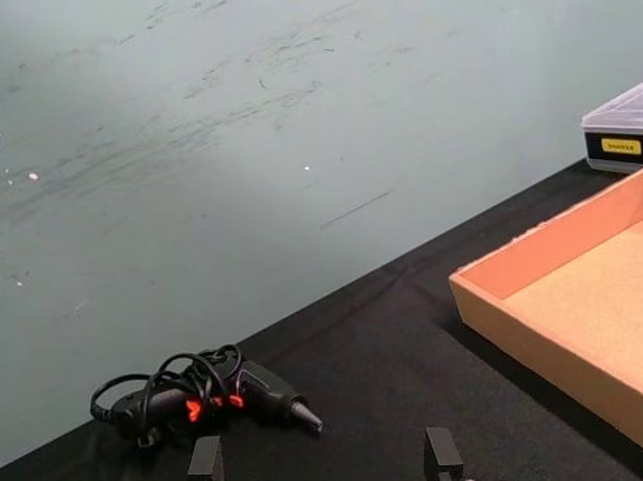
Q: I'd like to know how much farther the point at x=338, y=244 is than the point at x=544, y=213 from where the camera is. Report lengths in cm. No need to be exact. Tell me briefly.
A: Close to 31 cm.
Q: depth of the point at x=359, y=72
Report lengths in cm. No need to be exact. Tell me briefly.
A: Maybe 71 cm.
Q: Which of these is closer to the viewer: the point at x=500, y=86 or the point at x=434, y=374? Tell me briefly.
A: It's the point at x=434, y=374.
